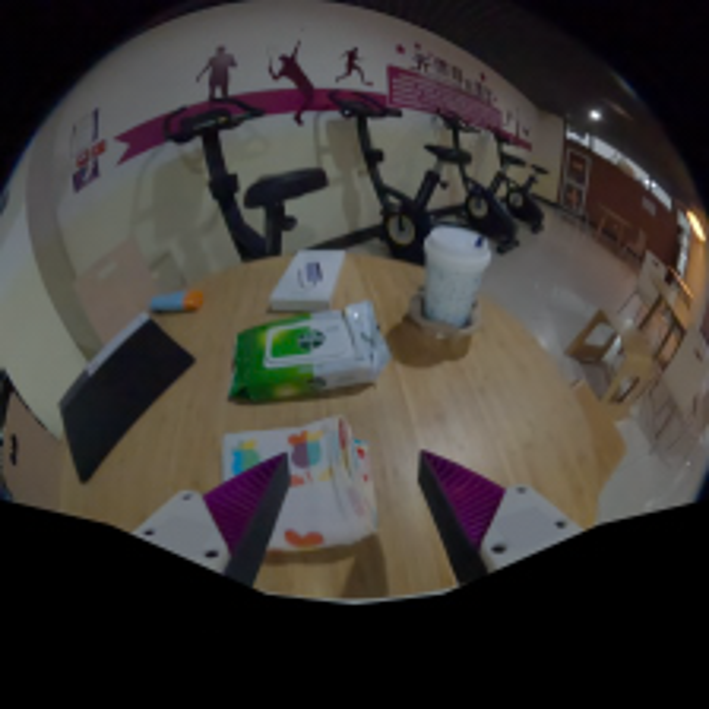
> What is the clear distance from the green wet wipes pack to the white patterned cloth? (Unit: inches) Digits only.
2.6
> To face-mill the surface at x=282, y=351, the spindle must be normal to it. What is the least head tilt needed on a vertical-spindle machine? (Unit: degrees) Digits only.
5
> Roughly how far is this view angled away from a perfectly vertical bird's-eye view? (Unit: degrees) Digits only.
43
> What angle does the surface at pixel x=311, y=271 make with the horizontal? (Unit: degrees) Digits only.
1
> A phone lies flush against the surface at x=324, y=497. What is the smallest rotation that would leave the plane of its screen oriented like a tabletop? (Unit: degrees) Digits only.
7
